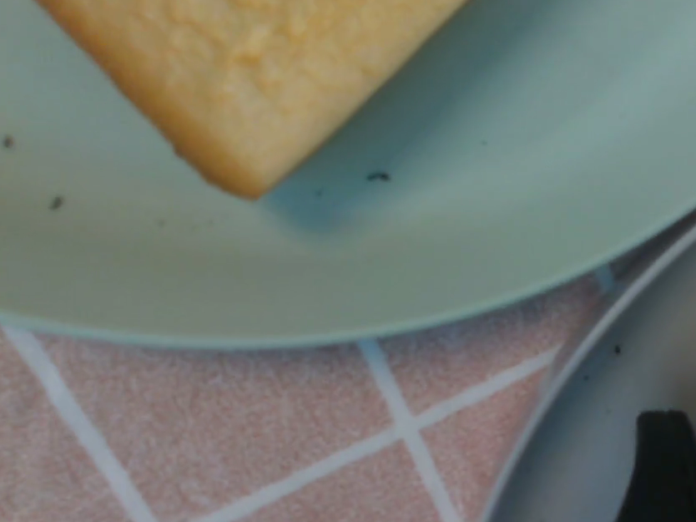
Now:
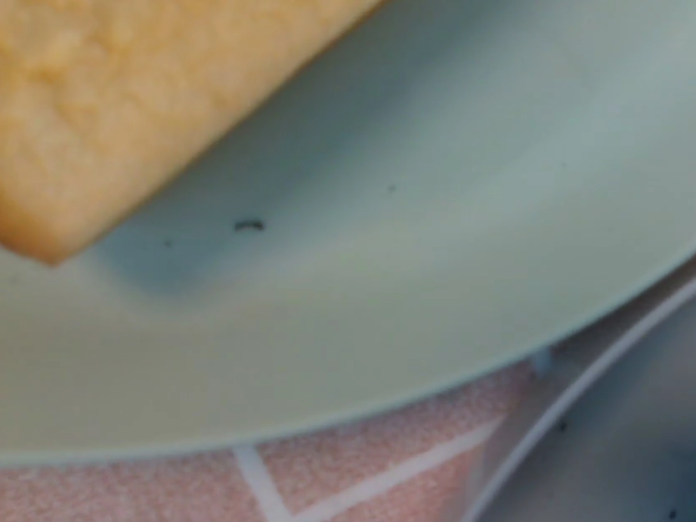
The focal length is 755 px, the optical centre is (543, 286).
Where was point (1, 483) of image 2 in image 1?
[195, 387]
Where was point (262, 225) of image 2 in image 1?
[388, 177]
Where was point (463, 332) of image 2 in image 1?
[546, 251]
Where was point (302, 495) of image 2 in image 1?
[421, 400]
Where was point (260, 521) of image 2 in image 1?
[389, 420]
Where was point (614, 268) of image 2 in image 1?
[666, 196]
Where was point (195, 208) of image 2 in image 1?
[336, 165]
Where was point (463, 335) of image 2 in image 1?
[547, 253]
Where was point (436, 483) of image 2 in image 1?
[525, 392]
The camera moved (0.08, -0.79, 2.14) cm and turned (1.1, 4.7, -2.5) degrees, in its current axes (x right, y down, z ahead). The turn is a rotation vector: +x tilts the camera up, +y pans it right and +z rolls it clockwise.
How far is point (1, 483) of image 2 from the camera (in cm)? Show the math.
Same point in image 1: (195, 387)
Lens distortion: small
With the camera's turn undone = (195, 387) rotated by (-1.1, -4.7, 2.5) degrees = (111, 389)
Shift in x = 111 - 1 = 110 px
Pixels from centre = 111 - 543 = -432 px
Depth = (focal length * move right - pixels from centre * move ahead) / shift = (755 * 0.08 - (-432) * 2.14) / 110 = (60.4 - (-924.48)) / 110 = 984.88 / 110 = 9.0 cm
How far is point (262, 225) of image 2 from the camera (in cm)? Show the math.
Same point in image 1: (388, 177)
Lens distortion: small
With the camera's turn undone = (388, 177) rotated by (-1.1, -4.7, 2.5) degrees = (327, 182)
Shift in x = 327 - 262 = 65 px
Pixels from centre = 327 - 543 = -216 px
Depth = (focal length * move right - pixels from centre * move ahead) / shift = (755 * 0.08 - (-216) * 2.14) / 65 = (60.4 - (-462.24)) / 65 = 522.64 / 65 = 8.0 cm
